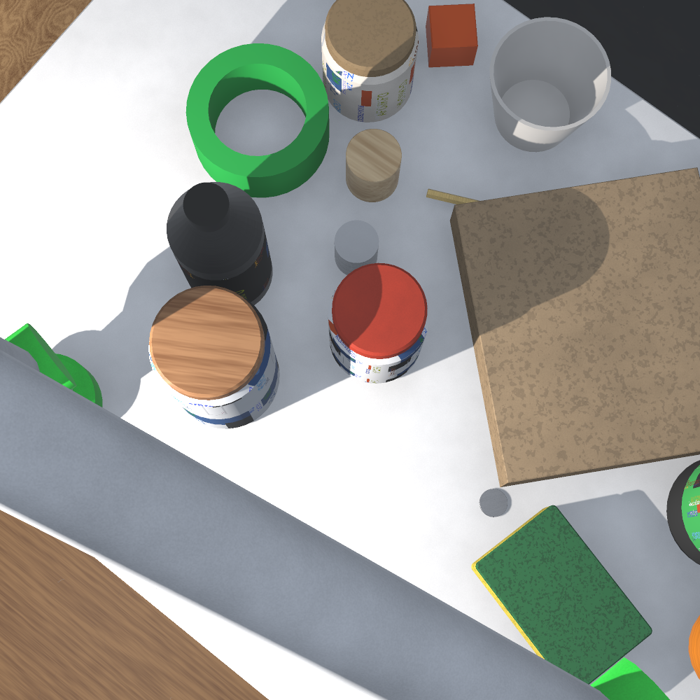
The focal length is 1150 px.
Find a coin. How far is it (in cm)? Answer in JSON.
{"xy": [493, 502], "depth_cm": 87.6}
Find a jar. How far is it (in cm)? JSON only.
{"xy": [215, 356], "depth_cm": 75.7}
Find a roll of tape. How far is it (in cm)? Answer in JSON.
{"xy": [245, 78], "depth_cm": 91.7}
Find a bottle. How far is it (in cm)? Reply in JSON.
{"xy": [220, 240], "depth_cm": 77.2}
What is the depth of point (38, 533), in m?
1.669
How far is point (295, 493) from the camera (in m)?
0.879
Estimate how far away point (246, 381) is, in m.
0.759
